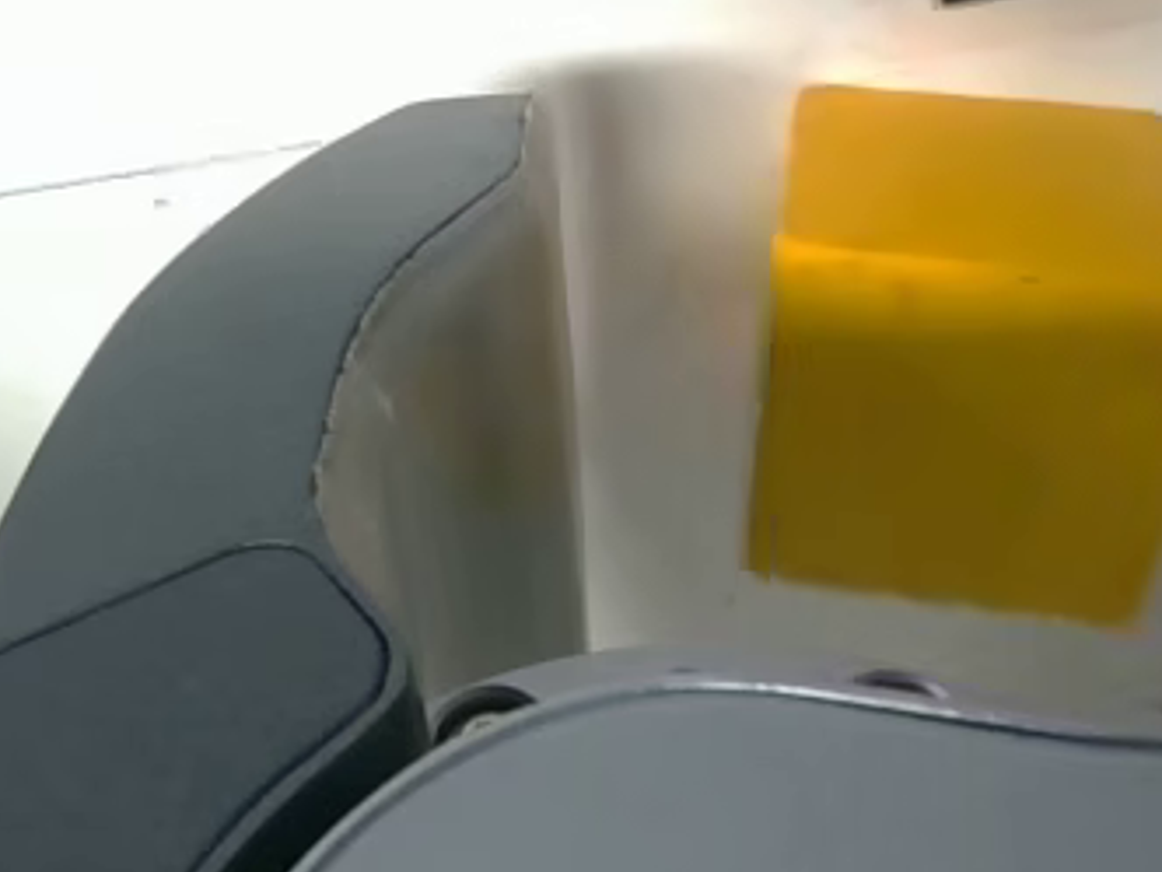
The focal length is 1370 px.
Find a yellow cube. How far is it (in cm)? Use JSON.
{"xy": [1002, 271], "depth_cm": 12.1}
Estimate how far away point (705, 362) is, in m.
0.179
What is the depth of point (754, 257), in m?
0.170
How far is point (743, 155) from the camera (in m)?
0.164
